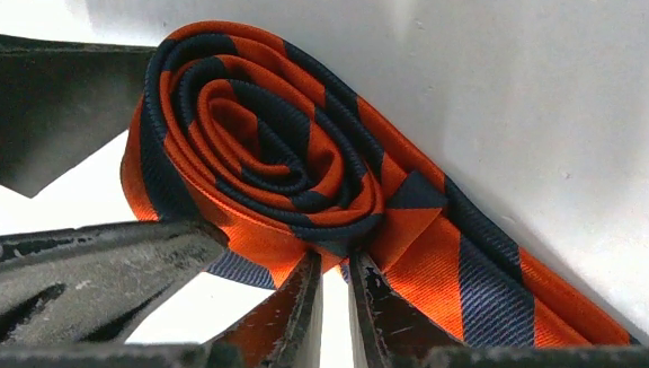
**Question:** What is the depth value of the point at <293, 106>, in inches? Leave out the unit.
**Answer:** 5

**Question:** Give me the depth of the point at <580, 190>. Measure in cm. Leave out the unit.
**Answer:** 11

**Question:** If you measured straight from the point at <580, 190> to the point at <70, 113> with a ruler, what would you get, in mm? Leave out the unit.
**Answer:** 150

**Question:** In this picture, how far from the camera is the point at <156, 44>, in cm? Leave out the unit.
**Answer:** 18

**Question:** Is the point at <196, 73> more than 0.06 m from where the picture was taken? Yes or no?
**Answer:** Yes.

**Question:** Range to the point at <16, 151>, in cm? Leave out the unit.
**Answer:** 16

